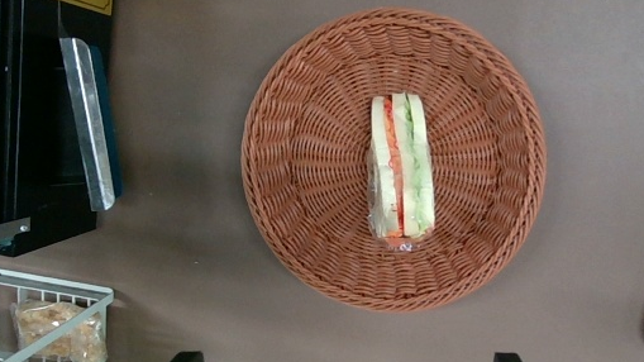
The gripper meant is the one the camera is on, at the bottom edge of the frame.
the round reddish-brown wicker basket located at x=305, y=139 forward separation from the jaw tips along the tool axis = 366 mm
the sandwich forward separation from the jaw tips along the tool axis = 274 mm
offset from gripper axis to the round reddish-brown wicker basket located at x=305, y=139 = left: 73 mm, up: 59 mm
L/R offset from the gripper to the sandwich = right: 25 mm
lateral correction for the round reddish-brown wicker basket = left
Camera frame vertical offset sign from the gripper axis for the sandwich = up
